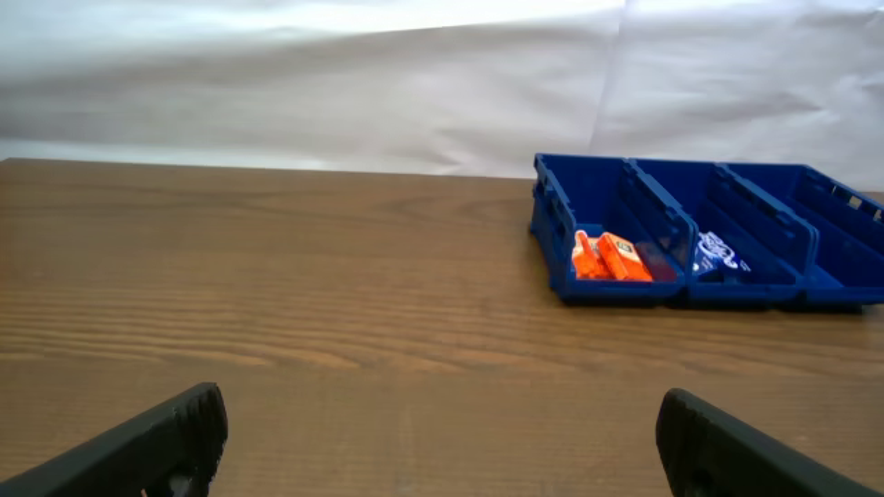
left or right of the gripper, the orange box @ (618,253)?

right

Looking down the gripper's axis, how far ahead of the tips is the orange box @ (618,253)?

28.4 centimetres

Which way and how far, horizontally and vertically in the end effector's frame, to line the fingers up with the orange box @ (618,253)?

right 14.3 centimetres / down 10.2 centimetres

